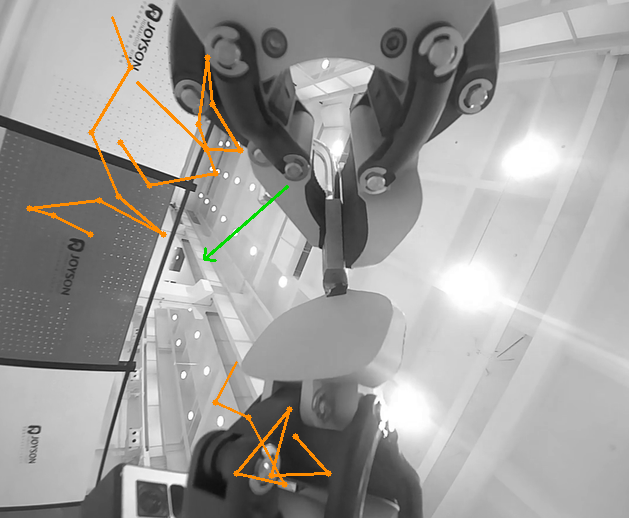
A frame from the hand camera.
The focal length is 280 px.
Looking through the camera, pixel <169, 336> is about 6.9 m away.
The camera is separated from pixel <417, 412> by 3.1 m.
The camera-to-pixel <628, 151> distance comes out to 2.0 m.
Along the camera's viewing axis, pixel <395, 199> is 0.1 m out.
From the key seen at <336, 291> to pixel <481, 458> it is 3.4 m.
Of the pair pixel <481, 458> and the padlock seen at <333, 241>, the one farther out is pixel <481, 458>.
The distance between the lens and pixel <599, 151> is 2.2 m.
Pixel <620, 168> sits 2.1 m from the camera.
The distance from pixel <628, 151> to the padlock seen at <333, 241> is 3.3 m.
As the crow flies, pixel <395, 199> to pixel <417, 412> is 3.6 m.
